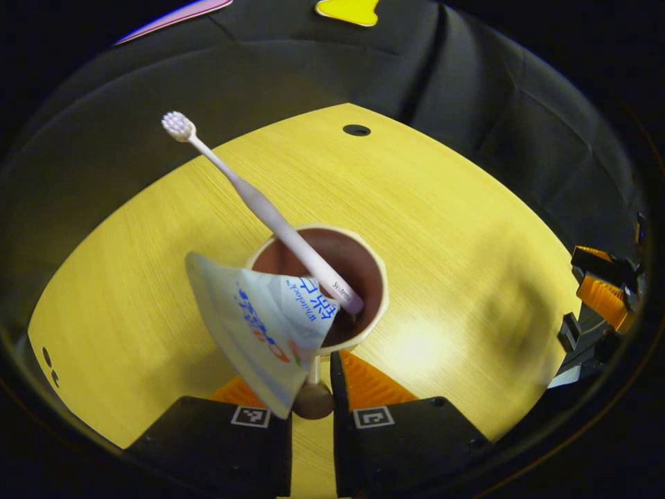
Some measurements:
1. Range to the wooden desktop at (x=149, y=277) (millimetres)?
197 millimetres
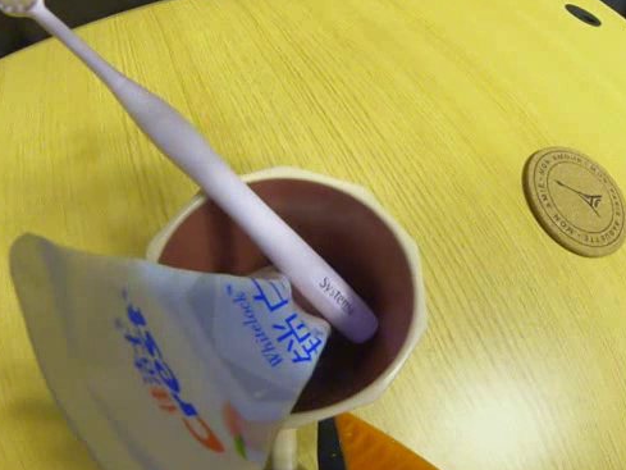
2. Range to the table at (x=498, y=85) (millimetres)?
276 millimetres
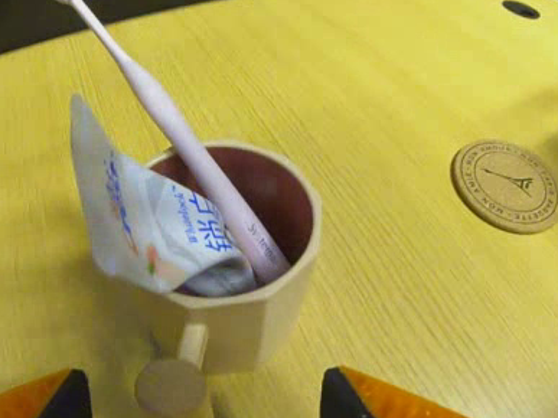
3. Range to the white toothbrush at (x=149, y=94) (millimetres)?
149 millimetres
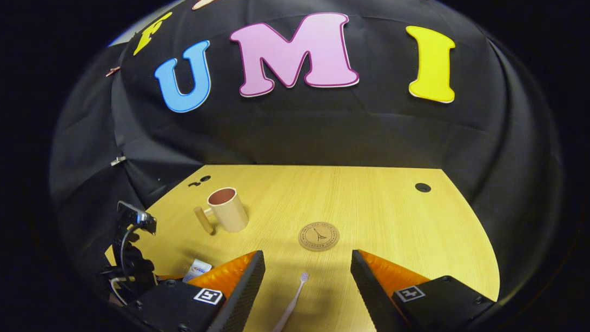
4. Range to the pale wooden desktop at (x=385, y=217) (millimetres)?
372 millimetres
